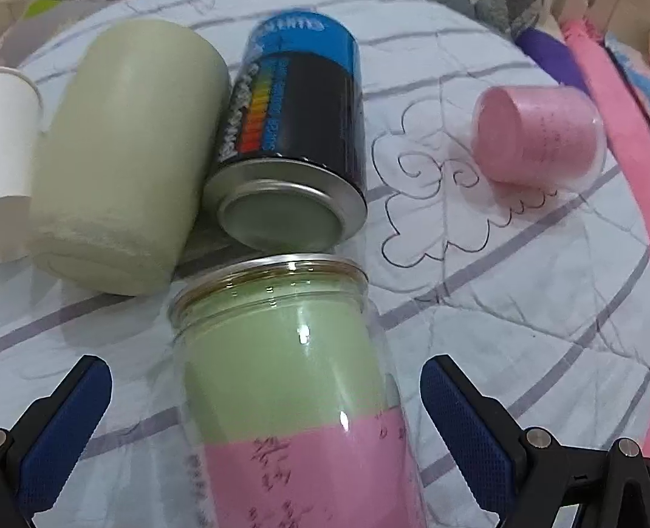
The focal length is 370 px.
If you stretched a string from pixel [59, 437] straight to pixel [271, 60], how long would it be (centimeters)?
15.6 centimetres

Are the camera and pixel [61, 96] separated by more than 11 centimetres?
Yes

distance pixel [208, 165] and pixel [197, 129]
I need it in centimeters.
1.5 centimetres

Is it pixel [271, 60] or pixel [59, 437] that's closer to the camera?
Pixel [59, 437]

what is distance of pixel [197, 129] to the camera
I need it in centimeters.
13.2 centimetres

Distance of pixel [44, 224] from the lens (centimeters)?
9.6 centimetres

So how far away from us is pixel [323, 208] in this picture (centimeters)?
13.2 centimetres

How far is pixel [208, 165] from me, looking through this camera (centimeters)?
13.9 centimetres

